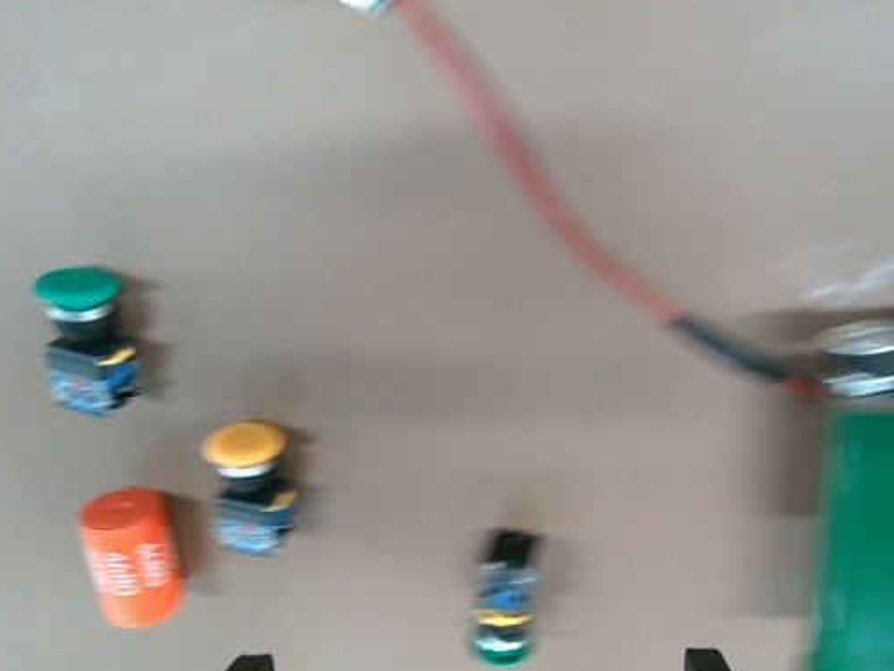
The yellow button at [249, 442] — depth?

I'd estimate 0.393 m.

which is bigger between the yellow button at [249, 442] and the orange cylinder

The orange cylinder is physically larger.

